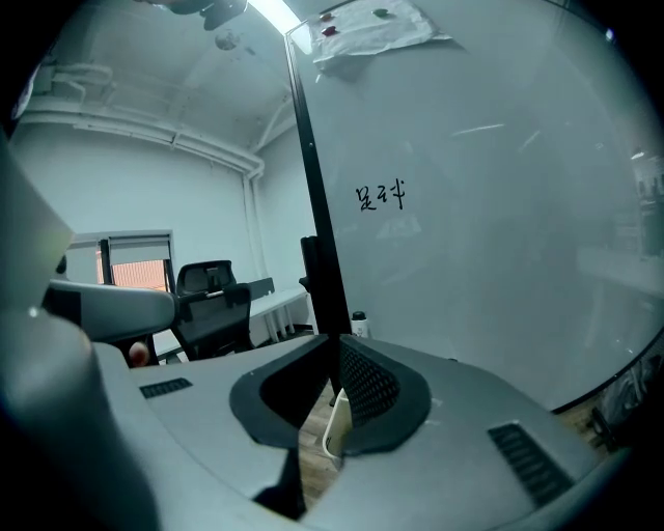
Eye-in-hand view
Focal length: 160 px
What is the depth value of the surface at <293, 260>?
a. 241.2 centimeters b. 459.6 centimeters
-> a. 241.2 centimeters
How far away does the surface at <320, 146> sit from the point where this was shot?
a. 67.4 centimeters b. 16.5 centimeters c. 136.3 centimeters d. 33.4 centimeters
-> b. 16.5 centimeters
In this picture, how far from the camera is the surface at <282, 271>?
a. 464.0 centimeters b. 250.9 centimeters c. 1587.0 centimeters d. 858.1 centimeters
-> b. 250.9 centimeters
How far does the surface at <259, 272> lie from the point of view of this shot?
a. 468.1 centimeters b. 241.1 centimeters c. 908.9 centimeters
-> b. 241.1 centimeters
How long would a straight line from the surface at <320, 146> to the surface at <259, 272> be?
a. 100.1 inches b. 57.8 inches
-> a. 100.1 inches
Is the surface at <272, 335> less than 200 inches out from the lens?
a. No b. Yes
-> b. Yes
